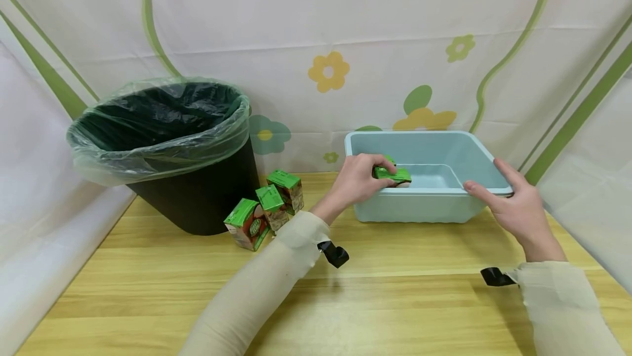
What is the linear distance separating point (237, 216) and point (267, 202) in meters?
0.060

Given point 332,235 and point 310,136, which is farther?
point 310,136

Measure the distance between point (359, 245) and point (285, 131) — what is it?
1.121ft

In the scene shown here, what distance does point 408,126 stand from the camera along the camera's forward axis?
21.48 inches

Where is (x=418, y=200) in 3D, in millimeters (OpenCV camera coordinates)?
(196, 47, 440)

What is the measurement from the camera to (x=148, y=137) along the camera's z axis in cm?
49.5

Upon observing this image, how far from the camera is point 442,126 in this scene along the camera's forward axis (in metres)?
0.549

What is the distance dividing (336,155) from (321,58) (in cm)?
26.8

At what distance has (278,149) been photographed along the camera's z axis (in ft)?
1.991

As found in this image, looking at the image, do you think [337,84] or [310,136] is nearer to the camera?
[337,84]

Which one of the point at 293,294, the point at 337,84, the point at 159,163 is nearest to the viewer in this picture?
the point at 159,163

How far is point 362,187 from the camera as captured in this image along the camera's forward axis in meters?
0.346

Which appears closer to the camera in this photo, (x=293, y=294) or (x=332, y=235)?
(x=293, y=294)

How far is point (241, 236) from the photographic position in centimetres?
44.0

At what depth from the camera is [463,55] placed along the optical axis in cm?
42.2

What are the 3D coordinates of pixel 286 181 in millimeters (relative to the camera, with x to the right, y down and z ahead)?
(-62, 7, 481)

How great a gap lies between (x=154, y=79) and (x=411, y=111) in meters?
0.536

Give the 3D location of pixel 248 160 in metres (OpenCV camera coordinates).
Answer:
(-0.137, -0.041, 0.464)

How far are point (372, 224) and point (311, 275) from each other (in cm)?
18.4

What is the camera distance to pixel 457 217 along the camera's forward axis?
19.26 inches

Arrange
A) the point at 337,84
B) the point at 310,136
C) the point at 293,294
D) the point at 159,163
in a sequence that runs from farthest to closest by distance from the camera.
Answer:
the point at 310,136, the point at 337,84, the point at 293,294, the point at 159,163

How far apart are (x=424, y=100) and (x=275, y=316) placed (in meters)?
0.548

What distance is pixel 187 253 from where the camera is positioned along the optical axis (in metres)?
0.478
